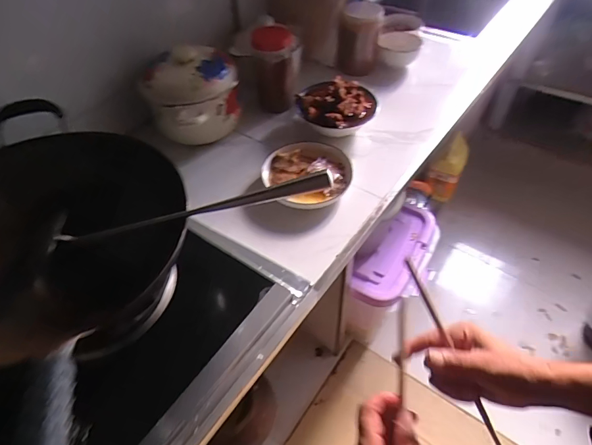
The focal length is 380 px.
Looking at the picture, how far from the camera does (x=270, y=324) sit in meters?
0.567

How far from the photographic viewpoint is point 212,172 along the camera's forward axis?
881 millimetres

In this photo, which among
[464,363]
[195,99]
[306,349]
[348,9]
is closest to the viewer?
[464,363]

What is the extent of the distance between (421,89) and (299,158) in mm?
453

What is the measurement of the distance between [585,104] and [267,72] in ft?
6.301

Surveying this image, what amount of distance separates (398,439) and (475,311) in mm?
1345

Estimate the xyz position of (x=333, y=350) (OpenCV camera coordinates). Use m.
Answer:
(0.132, 0.445, 1.318)

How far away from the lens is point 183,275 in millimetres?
638

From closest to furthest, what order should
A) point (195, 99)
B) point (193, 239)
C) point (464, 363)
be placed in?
point (464, 363) < point (193, 239) < point (195, 99)

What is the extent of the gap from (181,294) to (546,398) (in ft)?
1.701

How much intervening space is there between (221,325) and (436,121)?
0.677m

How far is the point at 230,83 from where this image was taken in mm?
786

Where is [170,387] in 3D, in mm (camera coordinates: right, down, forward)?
(-210, 275, 633)

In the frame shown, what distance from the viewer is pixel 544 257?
1954 millimetres

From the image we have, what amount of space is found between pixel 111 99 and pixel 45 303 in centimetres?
44.7

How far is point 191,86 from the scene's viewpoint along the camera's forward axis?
0.739 metres

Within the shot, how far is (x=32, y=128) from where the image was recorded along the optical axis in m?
0.573

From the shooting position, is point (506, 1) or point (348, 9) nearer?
point (348, 9)

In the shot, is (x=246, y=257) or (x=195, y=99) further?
(x=195, y=99)

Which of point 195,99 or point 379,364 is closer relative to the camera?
point 195,99

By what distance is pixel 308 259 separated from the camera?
64.5 centimetres

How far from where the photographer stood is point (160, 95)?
75.2cm

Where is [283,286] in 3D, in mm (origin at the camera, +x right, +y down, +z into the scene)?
(-20, 101, 597)
